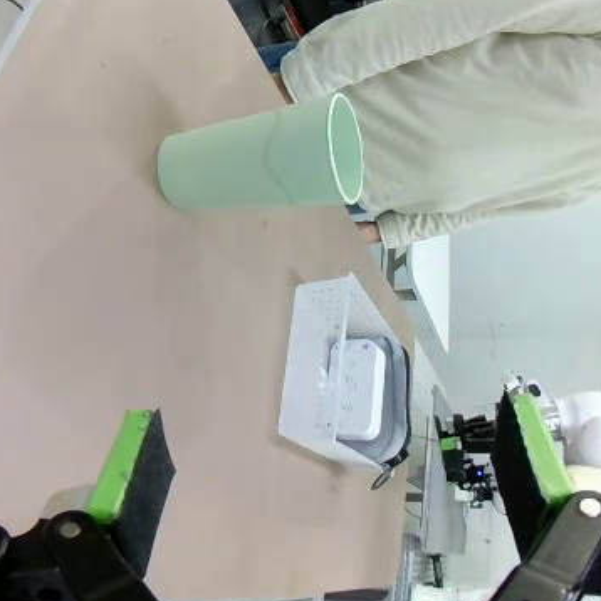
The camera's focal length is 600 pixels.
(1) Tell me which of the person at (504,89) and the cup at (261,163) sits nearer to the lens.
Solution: cup
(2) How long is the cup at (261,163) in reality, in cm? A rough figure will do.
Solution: 17
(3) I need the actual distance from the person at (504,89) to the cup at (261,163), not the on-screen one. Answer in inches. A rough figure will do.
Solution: 21
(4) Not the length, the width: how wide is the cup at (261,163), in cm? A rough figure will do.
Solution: 7
